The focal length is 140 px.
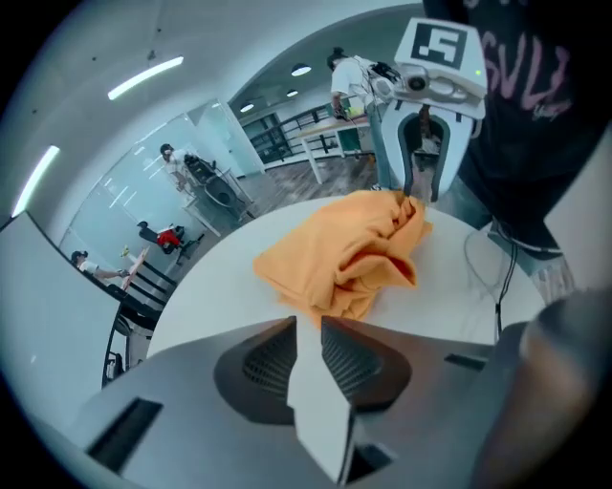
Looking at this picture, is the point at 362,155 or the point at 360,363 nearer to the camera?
the point at 360,363

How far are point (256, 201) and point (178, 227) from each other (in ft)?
5.565

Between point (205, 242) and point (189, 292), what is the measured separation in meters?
2.546

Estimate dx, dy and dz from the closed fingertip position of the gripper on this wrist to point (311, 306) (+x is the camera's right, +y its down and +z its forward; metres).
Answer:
(-0.002, 0.017, 0.053)

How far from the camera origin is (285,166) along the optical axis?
3.219 m

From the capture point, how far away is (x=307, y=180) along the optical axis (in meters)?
2.225

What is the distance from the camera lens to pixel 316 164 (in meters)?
1.777

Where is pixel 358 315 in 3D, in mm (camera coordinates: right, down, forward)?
(66, 88, 167)

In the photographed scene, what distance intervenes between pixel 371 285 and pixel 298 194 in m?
2.046

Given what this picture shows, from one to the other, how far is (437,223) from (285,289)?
28.2 cm

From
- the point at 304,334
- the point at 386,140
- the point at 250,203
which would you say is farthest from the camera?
the point at 250,203

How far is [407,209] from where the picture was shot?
0.161m

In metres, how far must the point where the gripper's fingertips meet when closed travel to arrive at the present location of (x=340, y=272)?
0.053

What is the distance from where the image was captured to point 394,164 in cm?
13.7

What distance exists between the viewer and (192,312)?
0.999ft

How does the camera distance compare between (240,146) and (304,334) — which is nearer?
(304,334)

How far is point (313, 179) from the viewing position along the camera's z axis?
2.171 meters

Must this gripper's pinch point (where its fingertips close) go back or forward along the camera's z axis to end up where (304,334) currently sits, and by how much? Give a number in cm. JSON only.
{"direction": "forward", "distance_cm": 7.1}

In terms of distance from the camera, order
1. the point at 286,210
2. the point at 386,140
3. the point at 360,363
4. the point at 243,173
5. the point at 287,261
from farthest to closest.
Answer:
the point at 243,173
the point at 286,210
the point at 287,261
the point at 386,140
the point at 360,363

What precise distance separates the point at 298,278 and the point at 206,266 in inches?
15.06

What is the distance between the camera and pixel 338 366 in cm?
8.6

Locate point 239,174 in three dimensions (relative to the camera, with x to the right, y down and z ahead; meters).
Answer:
(-2.026, -2.221, 3.886)

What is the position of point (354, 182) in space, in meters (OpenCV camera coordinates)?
(0.611, -0.814, 1.685)

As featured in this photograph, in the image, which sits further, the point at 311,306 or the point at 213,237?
the point at 213,237

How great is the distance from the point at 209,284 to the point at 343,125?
1763mm

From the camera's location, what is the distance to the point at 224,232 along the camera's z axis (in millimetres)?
2245

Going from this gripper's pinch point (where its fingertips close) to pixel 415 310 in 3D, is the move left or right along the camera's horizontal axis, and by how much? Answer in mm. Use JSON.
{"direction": "right", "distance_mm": 127}
